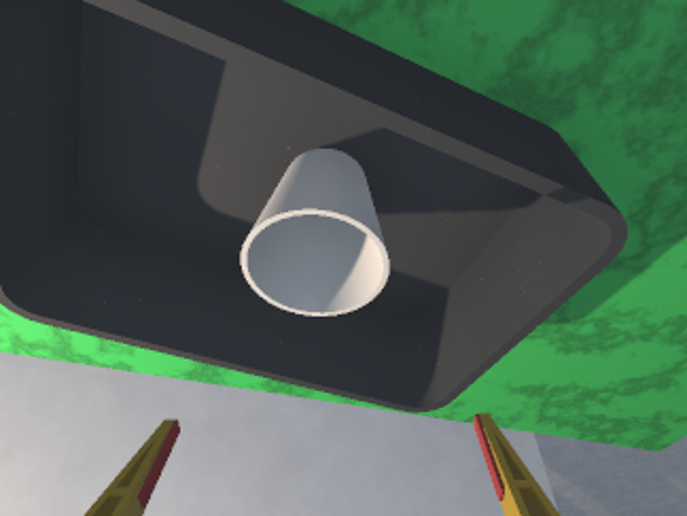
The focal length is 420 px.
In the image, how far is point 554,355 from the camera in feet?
1.32

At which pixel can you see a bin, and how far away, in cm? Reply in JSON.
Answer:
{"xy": [196, 147], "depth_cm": 26.1}

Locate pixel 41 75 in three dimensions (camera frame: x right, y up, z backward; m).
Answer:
(-0.142, 0.087, -0.197)

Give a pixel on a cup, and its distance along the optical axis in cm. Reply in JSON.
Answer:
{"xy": [316, 245], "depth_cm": 27.3}

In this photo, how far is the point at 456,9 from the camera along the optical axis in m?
0.20

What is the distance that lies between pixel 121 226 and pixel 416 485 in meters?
0.59

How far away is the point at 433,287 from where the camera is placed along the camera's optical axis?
34.0cm

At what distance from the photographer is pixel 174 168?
272mm

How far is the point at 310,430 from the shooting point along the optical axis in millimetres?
701

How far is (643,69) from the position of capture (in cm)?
21.8

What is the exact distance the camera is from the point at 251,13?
0.17m

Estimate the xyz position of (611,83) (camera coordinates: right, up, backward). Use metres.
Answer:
(0.151, 0.099, -0.224)

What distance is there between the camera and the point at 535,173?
0.578 ft
